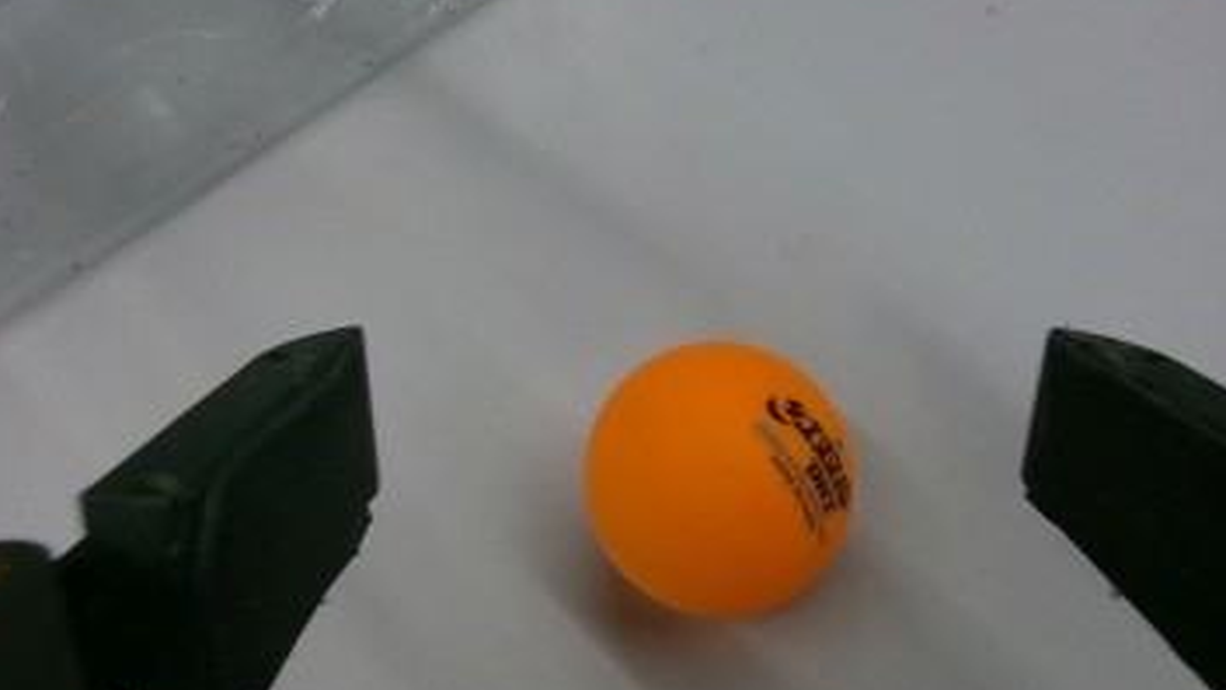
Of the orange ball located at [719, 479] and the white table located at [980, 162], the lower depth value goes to the orange ball.
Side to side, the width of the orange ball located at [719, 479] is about 3.8 centimetres.
